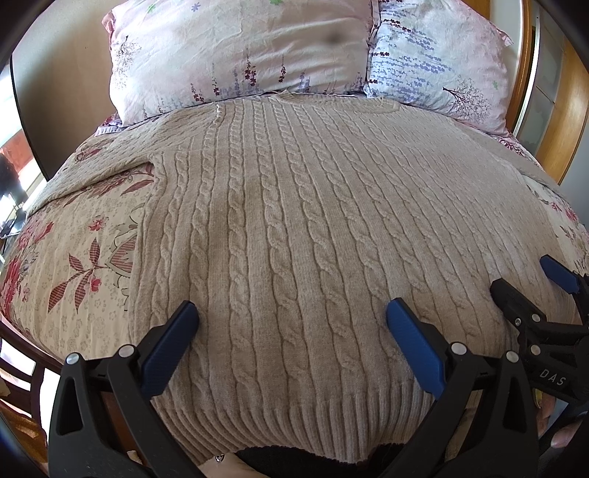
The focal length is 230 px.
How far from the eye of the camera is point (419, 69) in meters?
0.290

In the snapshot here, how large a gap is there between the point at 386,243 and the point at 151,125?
1.335 feet

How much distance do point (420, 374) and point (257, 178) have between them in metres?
0.167

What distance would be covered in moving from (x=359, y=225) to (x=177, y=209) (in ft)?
0.425

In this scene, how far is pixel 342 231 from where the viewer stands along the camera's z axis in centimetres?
13.8

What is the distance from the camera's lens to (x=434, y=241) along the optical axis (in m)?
0.133

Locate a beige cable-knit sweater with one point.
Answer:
[294,220]

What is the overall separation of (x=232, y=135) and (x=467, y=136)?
0.377m

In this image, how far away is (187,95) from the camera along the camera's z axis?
31.1cm

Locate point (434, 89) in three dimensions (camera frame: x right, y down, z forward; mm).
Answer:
(275, -293, 304)

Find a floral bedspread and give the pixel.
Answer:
(74, 257)

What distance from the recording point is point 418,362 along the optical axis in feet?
0.227

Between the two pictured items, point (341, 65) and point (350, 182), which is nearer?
point (350, 182)

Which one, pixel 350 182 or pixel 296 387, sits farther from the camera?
pixel 350 182

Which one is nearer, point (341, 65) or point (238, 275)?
point (238, 275)

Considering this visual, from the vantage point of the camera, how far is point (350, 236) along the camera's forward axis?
0.136 metres

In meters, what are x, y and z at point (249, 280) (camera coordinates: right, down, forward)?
(-0.024, 0.022, 0.119)

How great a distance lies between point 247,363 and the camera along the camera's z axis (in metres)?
0.092

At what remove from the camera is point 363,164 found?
0.190 metres
